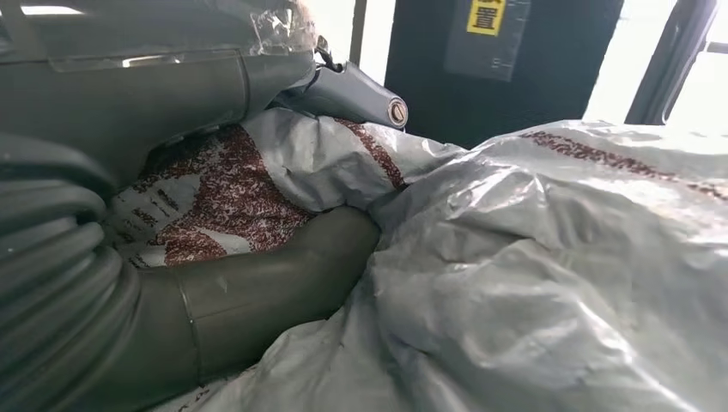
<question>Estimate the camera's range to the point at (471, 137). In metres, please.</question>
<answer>Around 0.294 metres.</answer>
